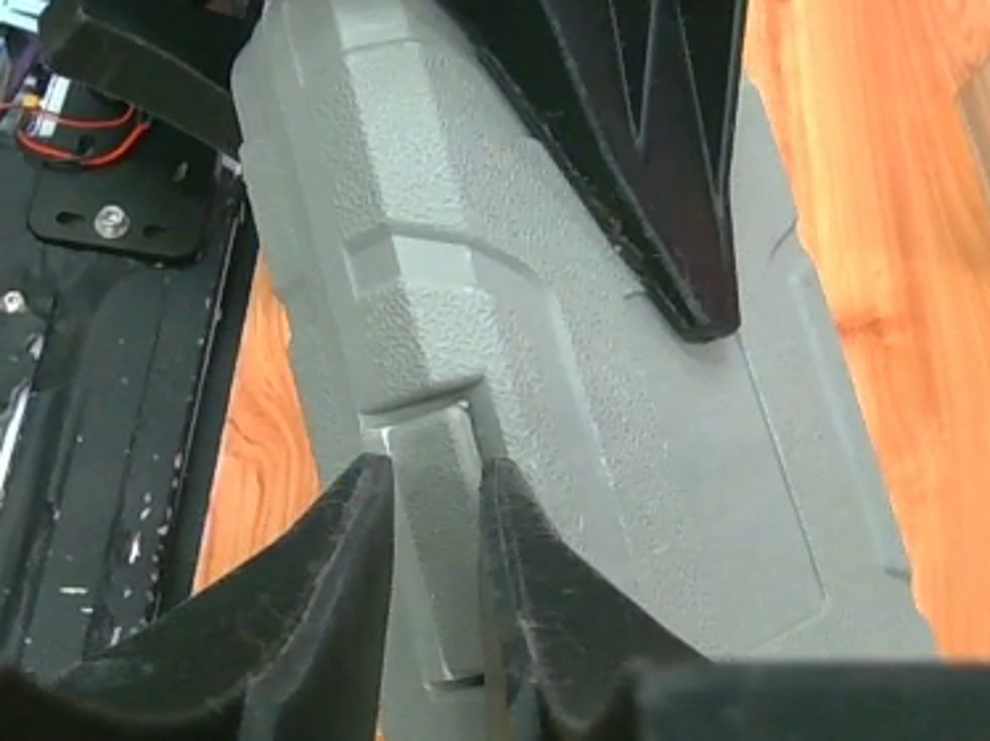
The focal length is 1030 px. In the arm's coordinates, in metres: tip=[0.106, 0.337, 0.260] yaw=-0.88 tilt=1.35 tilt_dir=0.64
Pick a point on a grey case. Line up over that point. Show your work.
Grey case: pixel (469, 321)
Going straight down, the gripper lands at: (431, 484)
Error right in the picture ≈ 0.003 m
Error up in the picture ≈ 0.023 m
Picture right, in the arm's axes = (cos(yaw), sin(yaw)) = (cos(-0.88), sin(-0.88)) = (0.637, -0.771)
Picture up, in the arm's axes = (-sin(yaw), cos(yaw)) = (0.771, 0.637)
Move = error right × picture right + error up × picture up = 0.003 × (0.637, -0.771) + 0.023 × (0.771, 0.637) = (0.020, 0.012) m
Target = tip + move = (0.106, 0.337) + (0.020, 0.012) = (0.126, 0.349) m
Length of the move = √(0.020² + 0.012²) = 0.023 m
Lined up already (within 0.02 m)? 0.023 ≥ 0.02, so no
